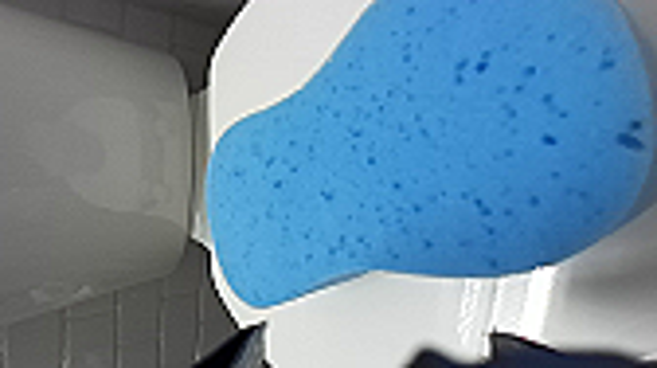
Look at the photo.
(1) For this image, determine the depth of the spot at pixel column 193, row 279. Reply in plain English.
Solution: It's 0.734 m away.
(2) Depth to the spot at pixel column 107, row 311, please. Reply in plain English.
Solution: The spot at pixel column 107, row 311 sits about 0.626 m away.
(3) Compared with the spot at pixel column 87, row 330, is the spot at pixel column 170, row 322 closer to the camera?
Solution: No
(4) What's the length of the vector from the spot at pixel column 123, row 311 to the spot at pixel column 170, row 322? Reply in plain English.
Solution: About 0.103 m.
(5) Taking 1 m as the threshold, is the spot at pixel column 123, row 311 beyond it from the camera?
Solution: No
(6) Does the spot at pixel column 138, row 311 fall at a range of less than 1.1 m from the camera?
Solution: Yes
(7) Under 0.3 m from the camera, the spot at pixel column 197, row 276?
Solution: No
